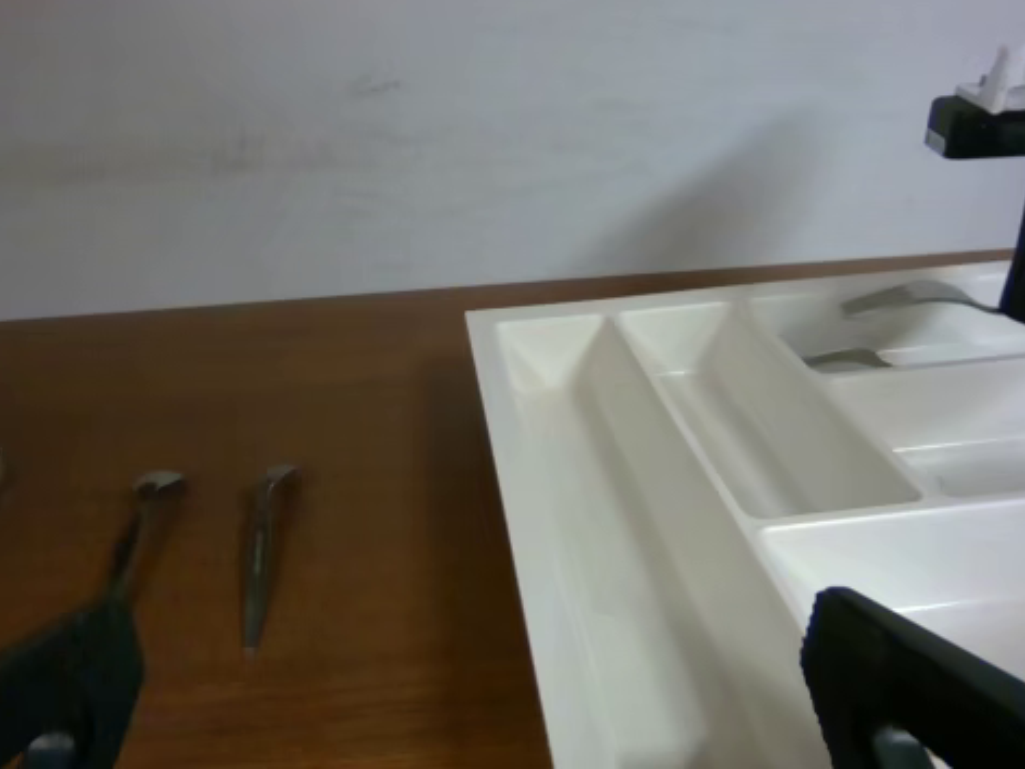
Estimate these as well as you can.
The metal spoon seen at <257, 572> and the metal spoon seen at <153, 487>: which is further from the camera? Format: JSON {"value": "metal spoon seen at <153, 487>"}
